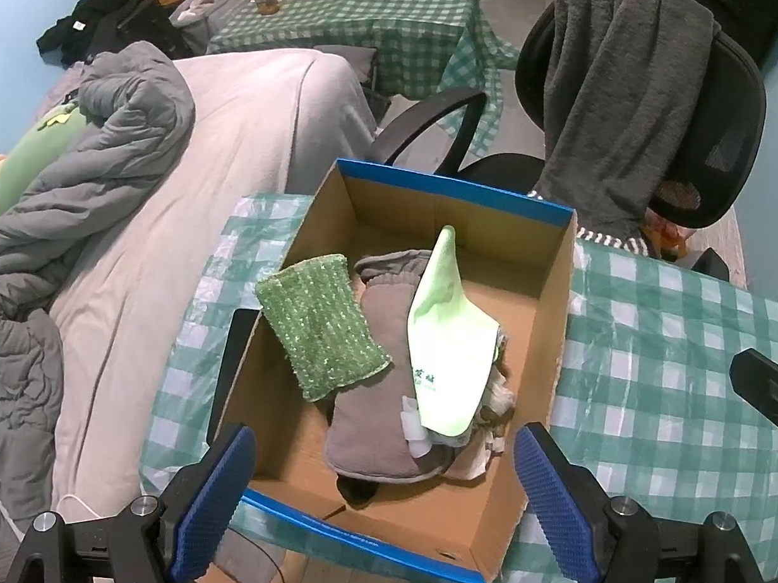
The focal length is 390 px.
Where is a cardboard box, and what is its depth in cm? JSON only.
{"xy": [559, 300], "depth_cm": 29.0}
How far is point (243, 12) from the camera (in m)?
1.36
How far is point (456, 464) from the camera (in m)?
0.32
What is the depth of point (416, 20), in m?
1.12
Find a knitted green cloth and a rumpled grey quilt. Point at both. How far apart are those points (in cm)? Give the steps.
Knitted green cloth: at (321, 334), depth ≈ 30.4 cm
Rumpled grey quilt: at (69, 192), depth ≈ 69.6 cm
Difference in the image plane ≈ 81.6 cm
Depth difference = 69.6 - 30.4 = 39.2 cm
Total distance = sqrt(difference in the image plane^2 + depth difference^2) = sqrt(81.6^2 + 39.2^2) = 90.5 cm
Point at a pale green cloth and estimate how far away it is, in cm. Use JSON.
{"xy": [448, 344], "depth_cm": 32.5}
